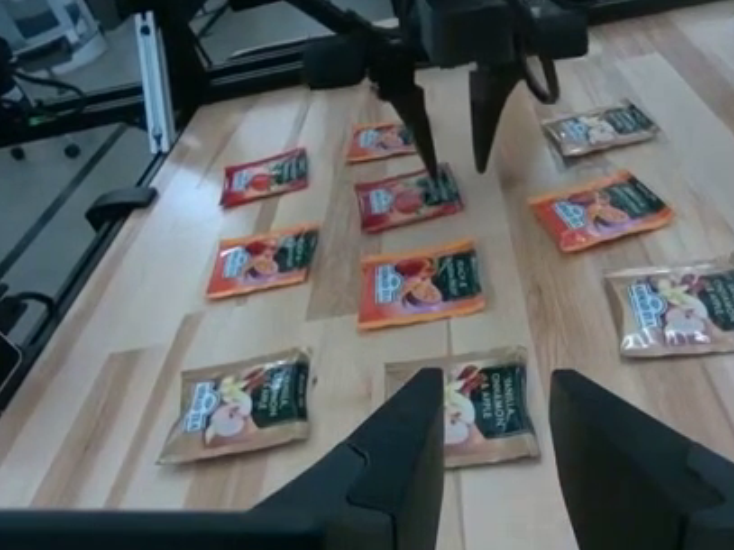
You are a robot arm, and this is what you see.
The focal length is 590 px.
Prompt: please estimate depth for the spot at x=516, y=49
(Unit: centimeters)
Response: 37.8

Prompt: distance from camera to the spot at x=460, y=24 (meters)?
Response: 0.327

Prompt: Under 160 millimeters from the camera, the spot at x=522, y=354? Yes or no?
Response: No.

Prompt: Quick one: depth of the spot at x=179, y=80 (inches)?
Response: 27.2

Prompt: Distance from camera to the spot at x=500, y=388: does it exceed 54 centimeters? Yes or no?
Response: No.

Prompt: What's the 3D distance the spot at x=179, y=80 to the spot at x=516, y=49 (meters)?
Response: 0.443

